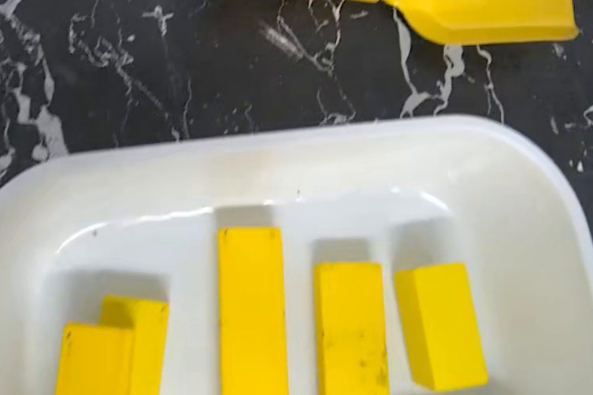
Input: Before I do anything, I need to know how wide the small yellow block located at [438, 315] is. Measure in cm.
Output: 3.0 centimetres
